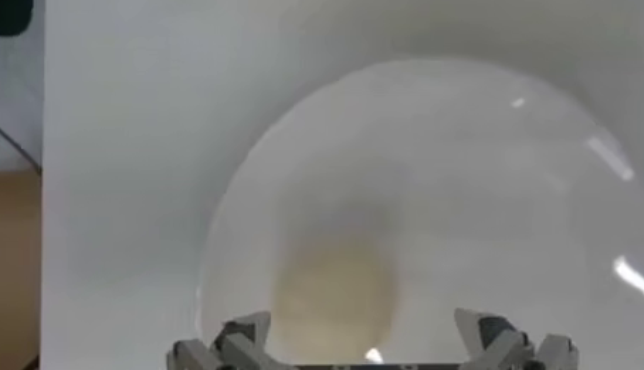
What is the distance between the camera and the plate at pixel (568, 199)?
Depth: 12.7 in.
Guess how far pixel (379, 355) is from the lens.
Roughly 12.4 in from the viewpoint.
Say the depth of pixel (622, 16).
It's roughly 13.1 in from the lens.
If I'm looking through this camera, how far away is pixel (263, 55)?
Around 12.5 in.
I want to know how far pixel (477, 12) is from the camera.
Depth: 12.9 in.
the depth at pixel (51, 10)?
It's 12.3 in away.
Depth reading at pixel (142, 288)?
The camera is 12.3 in from pixel (142, 288).
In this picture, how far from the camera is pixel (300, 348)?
It's about 12.1 in away.
